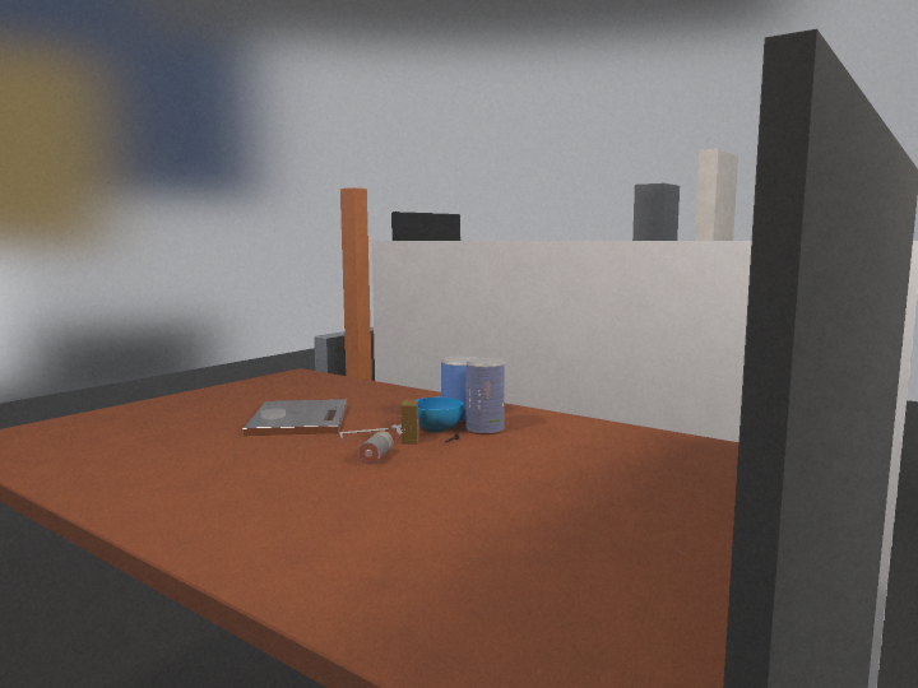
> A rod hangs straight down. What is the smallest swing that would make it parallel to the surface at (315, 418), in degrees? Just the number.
90
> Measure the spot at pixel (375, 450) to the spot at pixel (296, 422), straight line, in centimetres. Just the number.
24.2
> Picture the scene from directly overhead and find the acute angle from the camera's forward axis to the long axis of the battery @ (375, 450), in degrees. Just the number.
14
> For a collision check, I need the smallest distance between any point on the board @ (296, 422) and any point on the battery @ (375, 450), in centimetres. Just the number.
11.9
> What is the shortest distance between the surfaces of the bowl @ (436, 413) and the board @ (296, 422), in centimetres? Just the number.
12.6
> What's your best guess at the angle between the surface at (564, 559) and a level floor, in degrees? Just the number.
0
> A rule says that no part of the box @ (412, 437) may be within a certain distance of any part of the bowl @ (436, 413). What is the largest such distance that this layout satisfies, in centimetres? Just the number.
1.2
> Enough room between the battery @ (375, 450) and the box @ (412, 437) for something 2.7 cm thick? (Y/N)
Y.
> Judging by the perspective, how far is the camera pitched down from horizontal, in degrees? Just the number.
9
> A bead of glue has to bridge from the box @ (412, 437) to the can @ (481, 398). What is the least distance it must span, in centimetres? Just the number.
8.7
